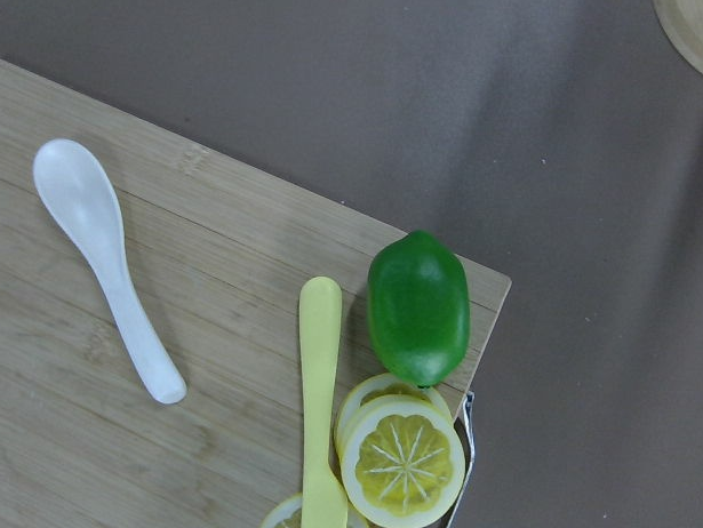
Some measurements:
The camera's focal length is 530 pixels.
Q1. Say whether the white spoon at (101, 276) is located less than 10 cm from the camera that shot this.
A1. No

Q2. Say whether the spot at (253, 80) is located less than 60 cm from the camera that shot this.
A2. Yes

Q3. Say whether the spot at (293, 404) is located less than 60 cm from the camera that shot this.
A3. Yes

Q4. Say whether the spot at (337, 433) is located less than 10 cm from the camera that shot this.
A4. No

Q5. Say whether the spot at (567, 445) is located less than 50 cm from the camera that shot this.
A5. Yes

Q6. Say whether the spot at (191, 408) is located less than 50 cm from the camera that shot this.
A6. Yes

